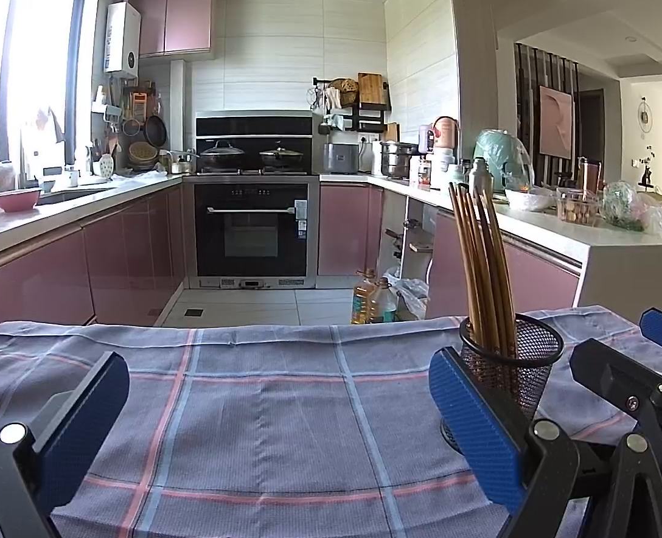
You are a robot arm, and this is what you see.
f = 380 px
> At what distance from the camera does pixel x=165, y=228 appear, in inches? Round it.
80in.
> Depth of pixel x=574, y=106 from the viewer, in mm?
3171mm.
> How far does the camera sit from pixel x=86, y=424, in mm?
79mm.
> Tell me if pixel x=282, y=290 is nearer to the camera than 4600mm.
Yes.
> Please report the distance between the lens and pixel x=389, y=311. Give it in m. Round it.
1.94m.
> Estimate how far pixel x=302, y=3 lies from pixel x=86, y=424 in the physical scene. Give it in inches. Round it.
129in.
